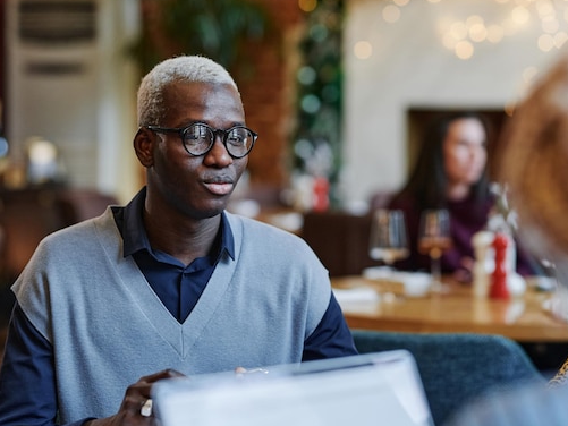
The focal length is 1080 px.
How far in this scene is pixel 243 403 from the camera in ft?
3.33

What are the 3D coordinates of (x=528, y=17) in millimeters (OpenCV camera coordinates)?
(1699, -1357, 7466)

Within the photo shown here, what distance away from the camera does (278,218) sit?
17.7 feet

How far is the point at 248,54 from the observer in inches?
316

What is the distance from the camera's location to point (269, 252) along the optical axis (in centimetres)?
181

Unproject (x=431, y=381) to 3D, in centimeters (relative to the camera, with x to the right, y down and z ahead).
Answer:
(30, 34, 217)

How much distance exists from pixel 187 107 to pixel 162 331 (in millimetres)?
357

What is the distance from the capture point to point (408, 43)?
773 centimetres

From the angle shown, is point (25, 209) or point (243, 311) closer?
point (243, 311)

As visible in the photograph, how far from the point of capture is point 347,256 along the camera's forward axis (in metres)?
4.29

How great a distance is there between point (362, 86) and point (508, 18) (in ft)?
3.72

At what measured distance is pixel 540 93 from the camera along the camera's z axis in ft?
2.33

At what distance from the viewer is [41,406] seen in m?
1.66

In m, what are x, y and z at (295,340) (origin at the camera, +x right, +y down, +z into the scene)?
(0.02, 0.21, 1.77)

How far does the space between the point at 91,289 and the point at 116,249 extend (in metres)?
0.08

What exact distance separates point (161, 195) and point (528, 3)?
6.16 meters

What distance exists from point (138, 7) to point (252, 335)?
6.94 m

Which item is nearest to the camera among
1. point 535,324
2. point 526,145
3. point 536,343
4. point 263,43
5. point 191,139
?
point 526,145

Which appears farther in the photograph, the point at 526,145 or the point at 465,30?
the point at 465,30

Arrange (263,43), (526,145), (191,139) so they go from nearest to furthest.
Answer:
1. (526,145)
2. (191,139)
3. (263,43)

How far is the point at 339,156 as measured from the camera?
25.9 ft

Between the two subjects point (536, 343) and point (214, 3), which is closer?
point (536, 343)

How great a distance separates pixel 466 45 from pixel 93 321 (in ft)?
20.7
